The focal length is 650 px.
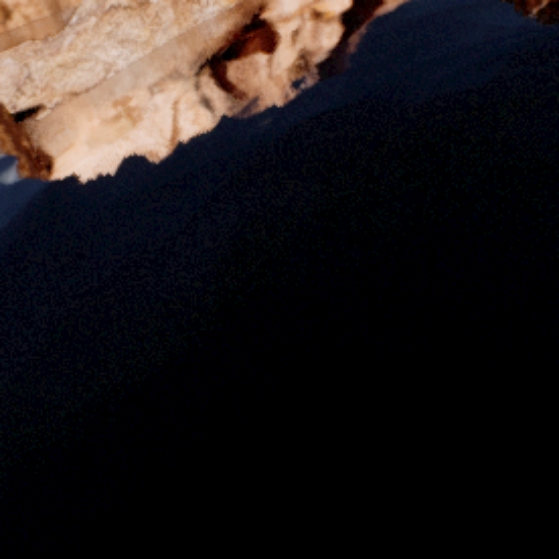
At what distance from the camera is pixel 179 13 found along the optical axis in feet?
78.7

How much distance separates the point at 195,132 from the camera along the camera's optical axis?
17895 mm

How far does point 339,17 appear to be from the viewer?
20565 mm

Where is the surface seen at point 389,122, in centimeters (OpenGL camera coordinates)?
(257, 378, -1534)

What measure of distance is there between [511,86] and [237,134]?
6726 millimetres

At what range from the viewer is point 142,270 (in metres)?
14.2

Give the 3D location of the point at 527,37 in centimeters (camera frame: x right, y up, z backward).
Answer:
(609, 607, -1614)

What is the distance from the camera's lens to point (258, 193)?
1492 cm

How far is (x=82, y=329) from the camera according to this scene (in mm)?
13419

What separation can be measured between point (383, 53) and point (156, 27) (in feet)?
34.0

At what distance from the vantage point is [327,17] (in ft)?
68.5

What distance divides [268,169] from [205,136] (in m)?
3.01

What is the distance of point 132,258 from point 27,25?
81.1ft

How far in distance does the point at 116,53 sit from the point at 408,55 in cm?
1160

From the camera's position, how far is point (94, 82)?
899 inches

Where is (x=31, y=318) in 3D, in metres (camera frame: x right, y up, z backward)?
(-5.55, -0.84, -14.16)

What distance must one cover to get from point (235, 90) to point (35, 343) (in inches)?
386

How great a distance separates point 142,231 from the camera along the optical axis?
15.3 m
